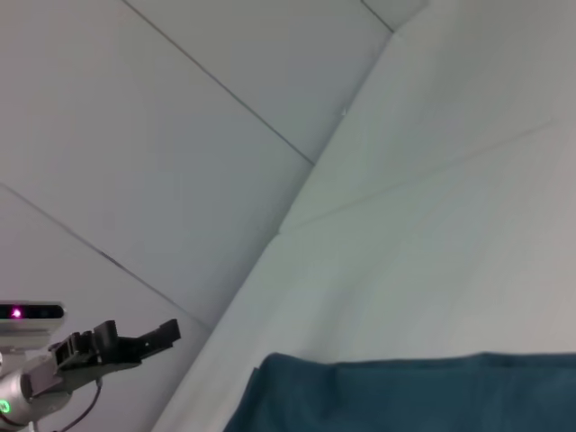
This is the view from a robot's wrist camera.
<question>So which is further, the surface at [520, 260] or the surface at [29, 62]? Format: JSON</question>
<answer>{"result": "surface at [29, 62]"}</answer>
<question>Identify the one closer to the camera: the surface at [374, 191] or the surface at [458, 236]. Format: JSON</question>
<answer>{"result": "surface at [458, 236]"}</answer>
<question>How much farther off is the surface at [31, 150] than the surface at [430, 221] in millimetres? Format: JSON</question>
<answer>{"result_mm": 347}</answer>
